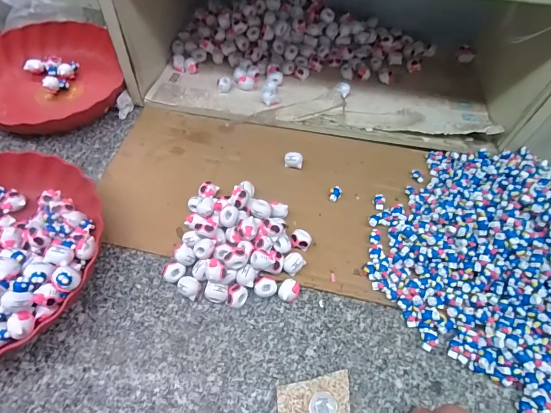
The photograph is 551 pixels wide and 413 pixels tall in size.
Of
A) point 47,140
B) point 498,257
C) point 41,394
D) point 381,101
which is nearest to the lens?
point 41,394

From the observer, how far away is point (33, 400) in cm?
32.9

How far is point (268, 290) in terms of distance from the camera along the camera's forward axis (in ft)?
1.26

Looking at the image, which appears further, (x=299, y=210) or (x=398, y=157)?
(x=398, y=157)

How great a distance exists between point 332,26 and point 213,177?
0.36 metres

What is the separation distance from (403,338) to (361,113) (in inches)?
13.36

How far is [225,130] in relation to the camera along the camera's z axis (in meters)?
0.52

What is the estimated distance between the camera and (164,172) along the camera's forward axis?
0.48 metres

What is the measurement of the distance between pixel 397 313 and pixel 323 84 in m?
0.39

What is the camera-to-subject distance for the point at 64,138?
0.50 meters

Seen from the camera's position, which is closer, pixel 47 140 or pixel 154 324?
pixel 154 324

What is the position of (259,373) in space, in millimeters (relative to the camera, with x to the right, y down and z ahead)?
(-17, 174, 351)

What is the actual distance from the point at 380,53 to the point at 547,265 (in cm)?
43.8

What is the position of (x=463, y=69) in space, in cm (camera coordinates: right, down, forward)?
(35.3, -25.8, 63.3)

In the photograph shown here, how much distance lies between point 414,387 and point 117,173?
1.476 feet

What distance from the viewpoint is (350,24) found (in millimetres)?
597

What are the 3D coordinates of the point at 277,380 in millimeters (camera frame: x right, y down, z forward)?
(2, 180, 349)

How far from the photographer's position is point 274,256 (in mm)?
392

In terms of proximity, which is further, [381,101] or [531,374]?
[381,101]

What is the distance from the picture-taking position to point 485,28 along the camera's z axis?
0.62m

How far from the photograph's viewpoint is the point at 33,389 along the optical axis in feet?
1.10

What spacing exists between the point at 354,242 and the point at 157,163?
29.5 centimetres

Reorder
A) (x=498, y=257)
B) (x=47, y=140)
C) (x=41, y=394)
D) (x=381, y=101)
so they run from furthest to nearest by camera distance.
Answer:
(x=381, y=101), (x=47, y=140), (x=498, y=257), (x=41, y=394)
